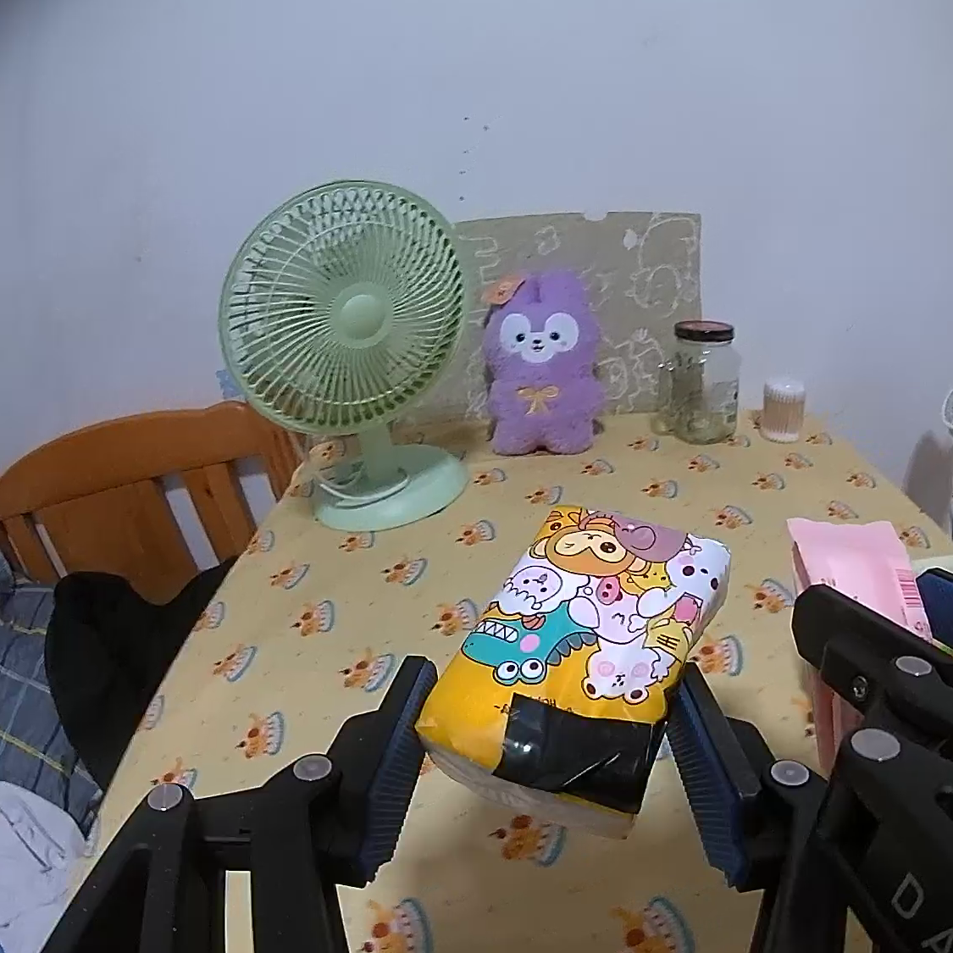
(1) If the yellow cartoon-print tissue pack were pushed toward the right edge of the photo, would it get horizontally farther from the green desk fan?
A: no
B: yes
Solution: B: yes
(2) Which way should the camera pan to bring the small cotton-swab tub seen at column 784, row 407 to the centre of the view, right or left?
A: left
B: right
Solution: B: right
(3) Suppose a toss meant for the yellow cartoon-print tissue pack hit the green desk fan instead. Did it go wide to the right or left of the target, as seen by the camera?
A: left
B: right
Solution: A: left
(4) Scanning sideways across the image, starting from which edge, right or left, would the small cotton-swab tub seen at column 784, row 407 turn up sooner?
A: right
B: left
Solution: A: right
